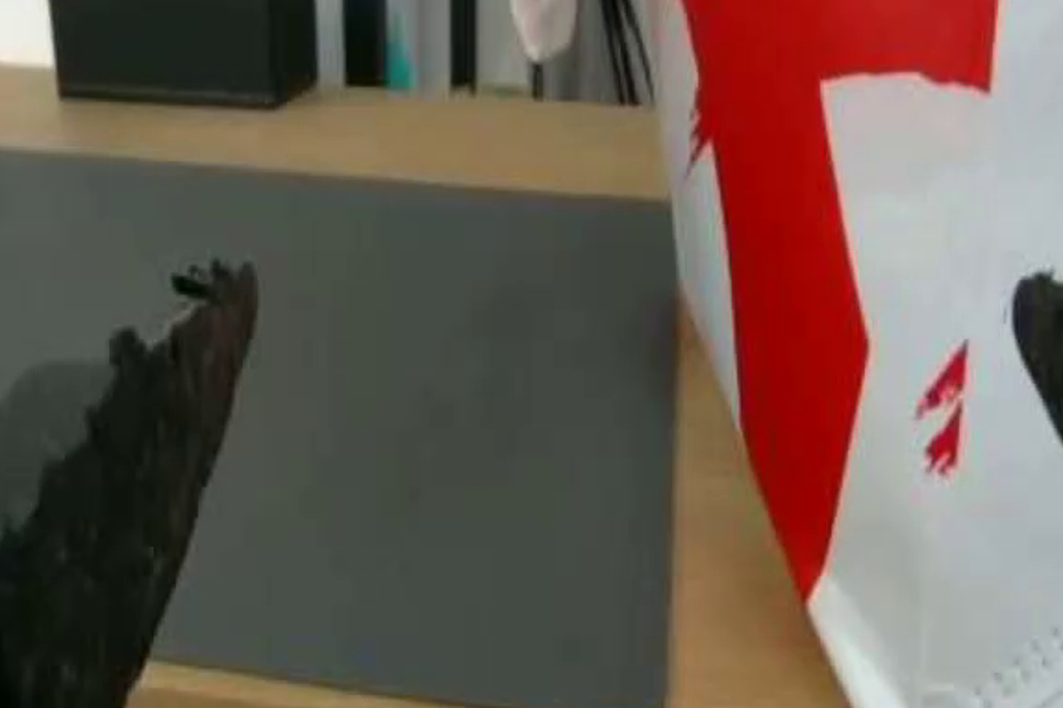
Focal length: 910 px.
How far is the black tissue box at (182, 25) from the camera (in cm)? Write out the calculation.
True size ~ 23.0 cm
Opposite edges: (50, 21), (315, 30)
Size in pixels = sqrt((315 - 50)**2 + (30 - 21)**2) = 265 px
Distance = focal length * true size / size in pixels = 910 * 23.0 / 265 = 79.0 cm
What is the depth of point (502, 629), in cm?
29.3
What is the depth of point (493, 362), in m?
0.43
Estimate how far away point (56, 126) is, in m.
0.72
